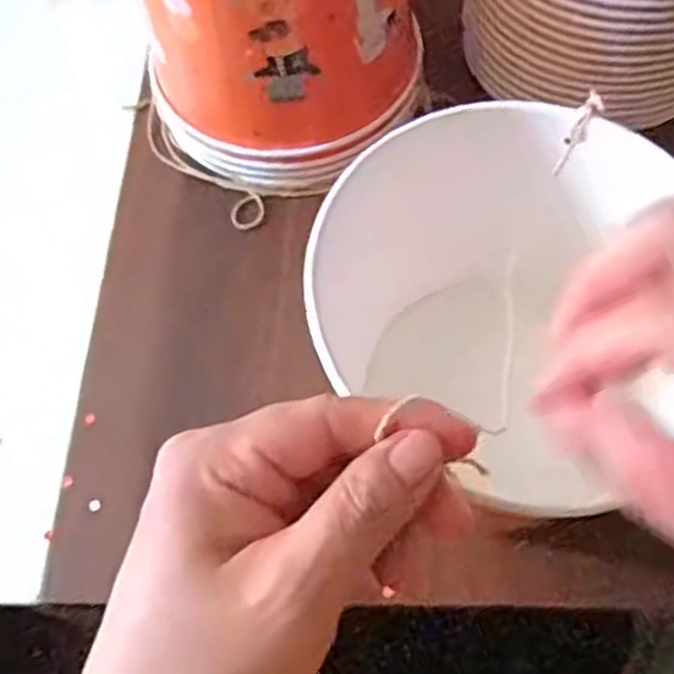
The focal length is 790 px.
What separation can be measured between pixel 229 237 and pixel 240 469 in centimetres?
27.1

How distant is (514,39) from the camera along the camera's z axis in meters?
0.480

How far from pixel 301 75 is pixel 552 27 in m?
0.173

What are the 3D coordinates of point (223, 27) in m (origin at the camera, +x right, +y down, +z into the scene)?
(-0.056, -0.150, 0.374)

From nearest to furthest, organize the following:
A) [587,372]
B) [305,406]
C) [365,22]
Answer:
[587,372], [305,406], [365,22]

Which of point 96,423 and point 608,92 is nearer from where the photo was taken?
point 96,423

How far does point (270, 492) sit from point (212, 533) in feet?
0.061

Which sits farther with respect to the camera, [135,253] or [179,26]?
[135,253]

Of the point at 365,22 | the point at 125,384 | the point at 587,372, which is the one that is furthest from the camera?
the point at 125,384

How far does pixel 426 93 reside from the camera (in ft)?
1.559

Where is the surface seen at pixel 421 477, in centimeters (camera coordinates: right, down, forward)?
(2.3, 3.8, 21.8)

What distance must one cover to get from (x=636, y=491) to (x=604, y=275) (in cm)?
5.2

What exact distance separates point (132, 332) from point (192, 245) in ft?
0.202

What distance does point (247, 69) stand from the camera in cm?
39.7

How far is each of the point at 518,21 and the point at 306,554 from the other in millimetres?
385

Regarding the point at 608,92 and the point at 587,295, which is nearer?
the point at 587,295

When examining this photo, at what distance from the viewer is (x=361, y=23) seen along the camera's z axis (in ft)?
1.278

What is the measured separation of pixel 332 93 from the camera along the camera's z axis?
1.344ft

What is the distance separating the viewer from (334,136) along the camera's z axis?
1.423ft

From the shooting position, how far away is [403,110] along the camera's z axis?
46.5 cm

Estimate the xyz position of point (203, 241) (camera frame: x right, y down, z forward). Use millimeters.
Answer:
(-78, -56, 466)

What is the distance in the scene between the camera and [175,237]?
469 mm

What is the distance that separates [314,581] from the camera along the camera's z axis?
0.202 m
